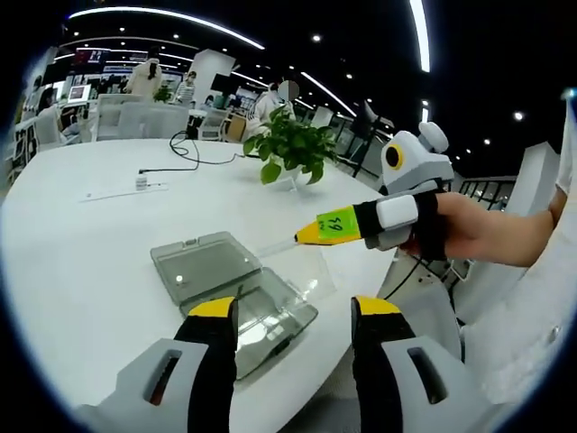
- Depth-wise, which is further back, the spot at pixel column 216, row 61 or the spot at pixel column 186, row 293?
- the spot at pixel column 216, row 61
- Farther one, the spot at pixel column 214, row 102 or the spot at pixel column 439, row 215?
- the spot at pixel column 214, row 102
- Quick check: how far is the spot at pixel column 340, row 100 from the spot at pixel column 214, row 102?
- about 3.62 meters
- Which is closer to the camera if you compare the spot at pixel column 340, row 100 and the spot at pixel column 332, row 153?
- the spot at pixel column 332, row 153
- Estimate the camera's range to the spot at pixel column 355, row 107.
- about 4.75 meters
